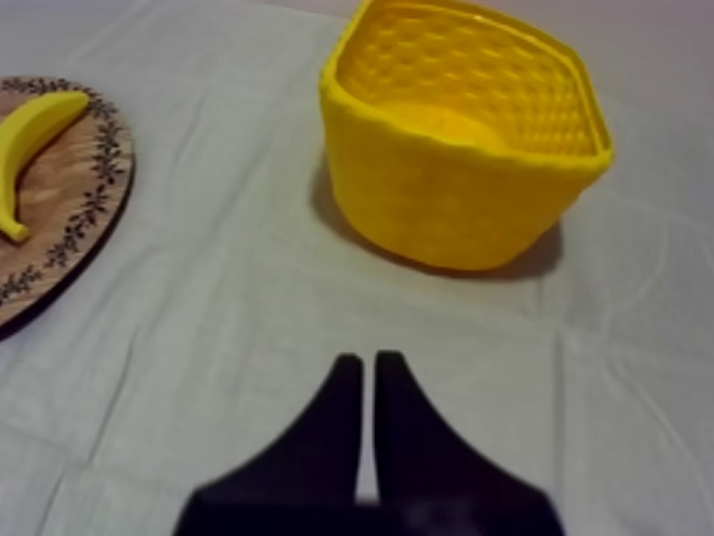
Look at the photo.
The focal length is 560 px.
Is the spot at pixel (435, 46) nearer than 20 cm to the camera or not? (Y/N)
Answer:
N
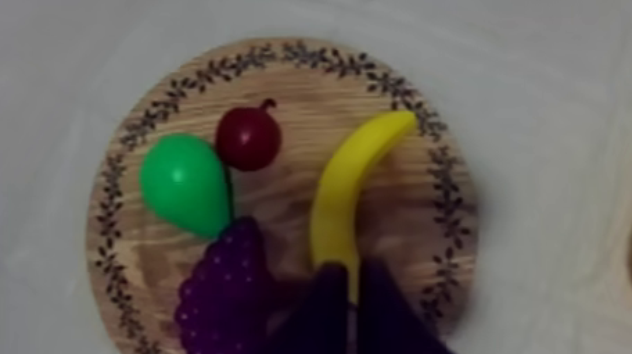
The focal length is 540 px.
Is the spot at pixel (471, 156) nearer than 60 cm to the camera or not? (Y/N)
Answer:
Y
